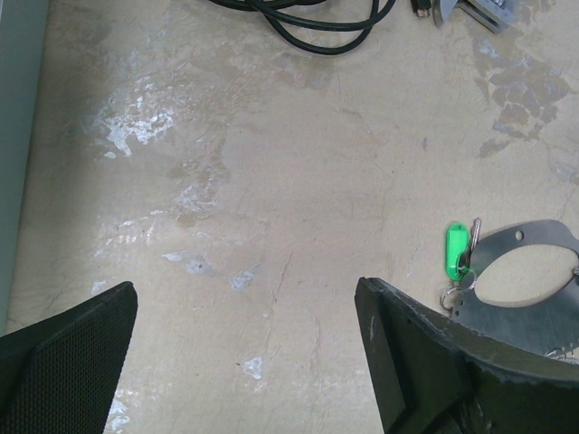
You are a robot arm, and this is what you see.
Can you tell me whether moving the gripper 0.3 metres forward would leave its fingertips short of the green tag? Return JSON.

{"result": false}

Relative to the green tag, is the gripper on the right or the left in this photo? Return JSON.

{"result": "left"}

